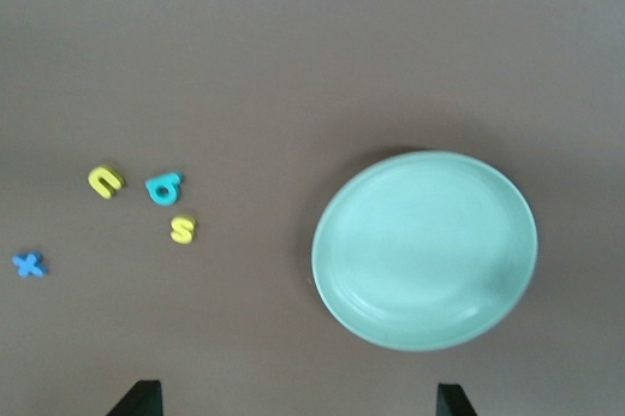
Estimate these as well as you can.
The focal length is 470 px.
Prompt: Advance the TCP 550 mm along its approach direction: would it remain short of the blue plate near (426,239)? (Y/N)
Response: N.

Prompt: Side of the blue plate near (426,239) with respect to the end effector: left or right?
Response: right

